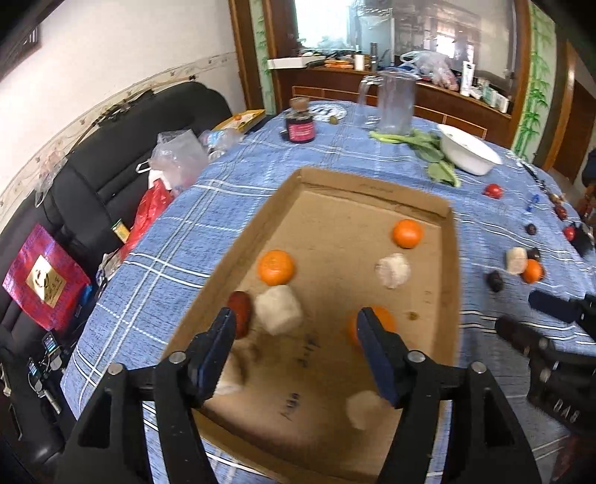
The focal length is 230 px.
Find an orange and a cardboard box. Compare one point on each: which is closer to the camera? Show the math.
Orange: pixel (276, 266), depth ~ 20.2 cm
Cardboard box: pixel (286, 426), depth ~ 13.7 cm
Compare the depths: 13.7 < 20.2
Answer: cardboard box
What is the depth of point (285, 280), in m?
0.207
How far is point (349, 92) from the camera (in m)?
0.850
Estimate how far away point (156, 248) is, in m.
0.255
